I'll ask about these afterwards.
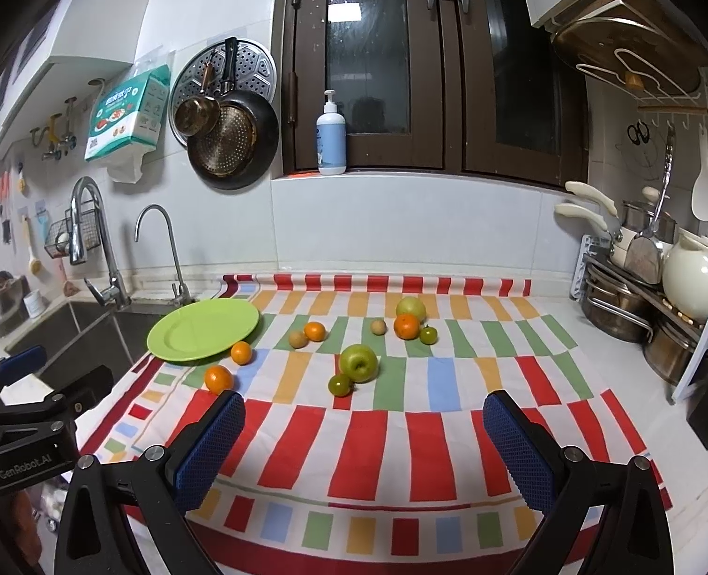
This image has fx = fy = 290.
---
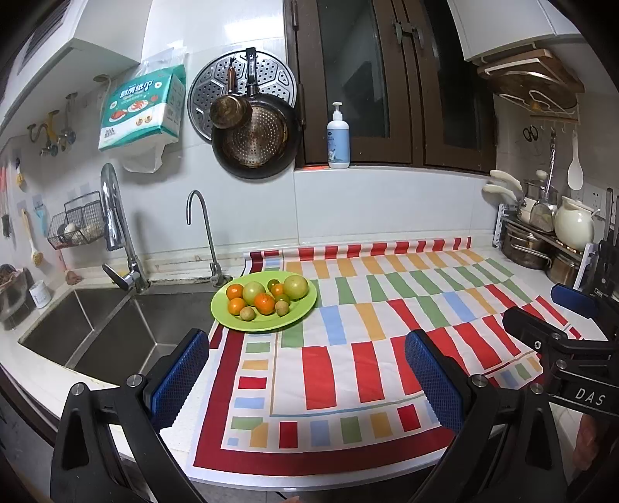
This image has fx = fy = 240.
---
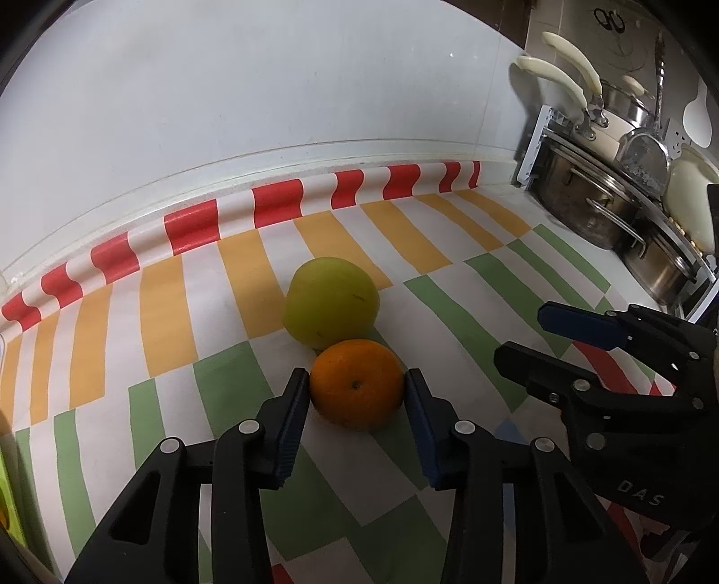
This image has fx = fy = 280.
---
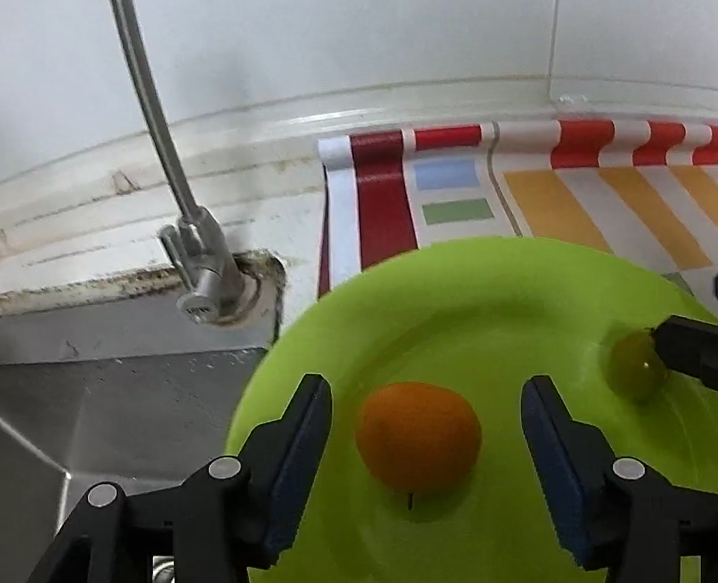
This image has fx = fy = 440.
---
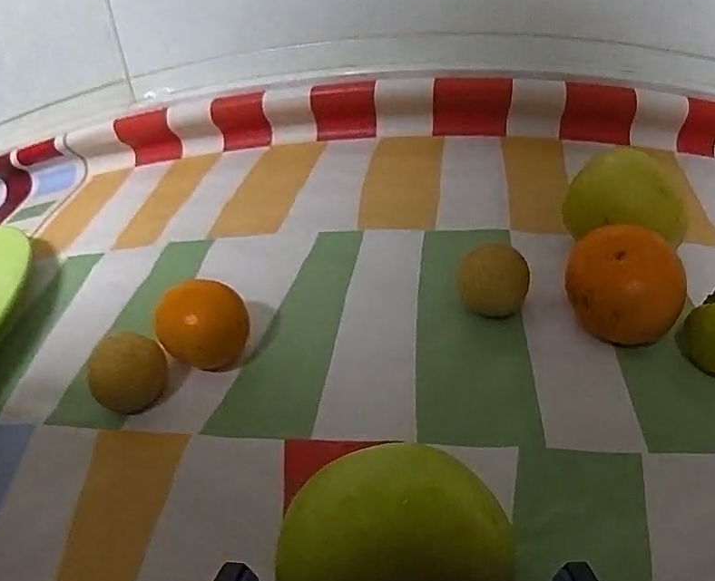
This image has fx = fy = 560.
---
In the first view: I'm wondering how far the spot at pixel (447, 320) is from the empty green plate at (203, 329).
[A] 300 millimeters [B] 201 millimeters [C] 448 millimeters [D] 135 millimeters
[C] 448 millimeters

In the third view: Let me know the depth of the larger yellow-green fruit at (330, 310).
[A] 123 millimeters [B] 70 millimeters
[A] 123 millimeters

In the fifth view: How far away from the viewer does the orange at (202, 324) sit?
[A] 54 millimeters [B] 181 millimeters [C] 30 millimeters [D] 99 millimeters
[B] 181 millimeters

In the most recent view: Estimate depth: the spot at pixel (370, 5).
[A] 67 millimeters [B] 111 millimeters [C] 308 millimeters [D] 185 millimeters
[C] 308 millimeters

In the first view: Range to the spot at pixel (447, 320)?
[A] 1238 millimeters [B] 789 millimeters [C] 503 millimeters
[C] 503 millimeters

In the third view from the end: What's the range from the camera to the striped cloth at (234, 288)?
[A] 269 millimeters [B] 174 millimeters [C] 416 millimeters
[B] 174 millimeters

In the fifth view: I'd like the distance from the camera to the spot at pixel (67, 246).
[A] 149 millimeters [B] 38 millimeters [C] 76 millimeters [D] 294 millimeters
[D] 294 millimeters

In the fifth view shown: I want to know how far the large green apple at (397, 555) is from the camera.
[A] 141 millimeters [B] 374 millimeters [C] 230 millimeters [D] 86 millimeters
[D] 86 millimeters

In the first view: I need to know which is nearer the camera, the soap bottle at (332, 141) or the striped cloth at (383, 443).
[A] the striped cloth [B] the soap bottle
[A] the striped cloth

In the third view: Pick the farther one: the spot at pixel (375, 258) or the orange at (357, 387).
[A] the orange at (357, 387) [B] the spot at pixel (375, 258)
[B] the spot at pixel (375, 258)

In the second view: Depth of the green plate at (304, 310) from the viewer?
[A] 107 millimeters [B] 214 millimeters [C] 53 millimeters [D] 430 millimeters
[D] 430 millimeters

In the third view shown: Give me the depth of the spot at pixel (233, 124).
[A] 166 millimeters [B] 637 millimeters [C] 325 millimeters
[A] 166 millimeters

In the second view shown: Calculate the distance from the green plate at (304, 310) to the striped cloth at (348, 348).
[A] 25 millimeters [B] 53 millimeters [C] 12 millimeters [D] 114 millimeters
[D] 114 millimeters

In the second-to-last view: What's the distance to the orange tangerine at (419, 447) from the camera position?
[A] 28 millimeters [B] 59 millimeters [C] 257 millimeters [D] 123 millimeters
[D] 123 millimeters

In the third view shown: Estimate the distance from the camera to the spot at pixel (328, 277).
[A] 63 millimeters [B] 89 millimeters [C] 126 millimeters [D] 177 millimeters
[C] 126 millimeters

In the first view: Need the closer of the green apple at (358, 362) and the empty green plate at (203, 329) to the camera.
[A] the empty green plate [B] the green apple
[B] the green apple

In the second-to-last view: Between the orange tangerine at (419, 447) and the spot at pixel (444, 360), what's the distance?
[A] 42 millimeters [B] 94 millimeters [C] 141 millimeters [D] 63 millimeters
[D] 63 millimeters

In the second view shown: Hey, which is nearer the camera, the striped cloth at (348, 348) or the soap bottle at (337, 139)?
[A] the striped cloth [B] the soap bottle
[A] the striped cloth

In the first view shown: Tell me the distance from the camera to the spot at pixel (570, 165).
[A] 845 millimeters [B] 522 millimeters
[B] 522 millimeters

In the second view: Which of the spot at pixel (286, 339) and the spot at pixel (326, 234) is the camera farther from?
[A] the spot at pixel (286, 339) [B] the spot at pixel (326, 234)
[B] the spot at pixel (326, 234)

